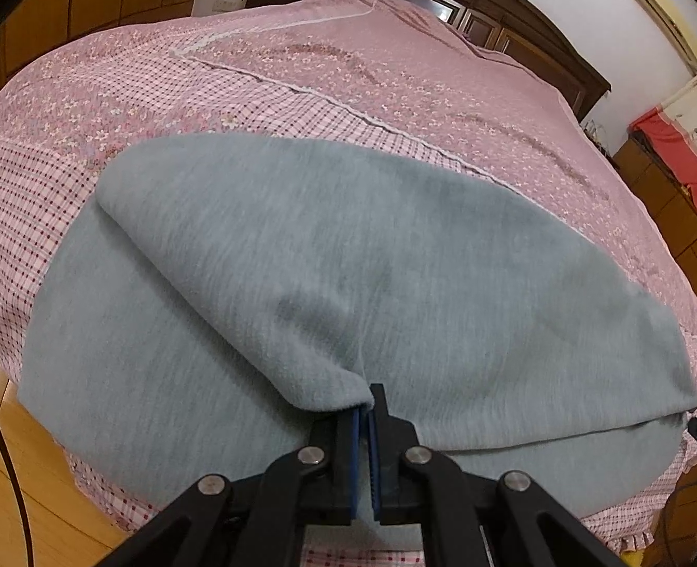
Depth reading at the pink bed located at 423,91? Estimated at 34.0 centimeters.
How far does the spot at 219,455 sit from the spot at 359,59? Straight line: 41.7 centimeters.
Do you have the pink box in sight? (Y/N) N
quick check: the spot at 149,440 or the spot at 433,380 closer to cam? Looks like the spot at 149,440.
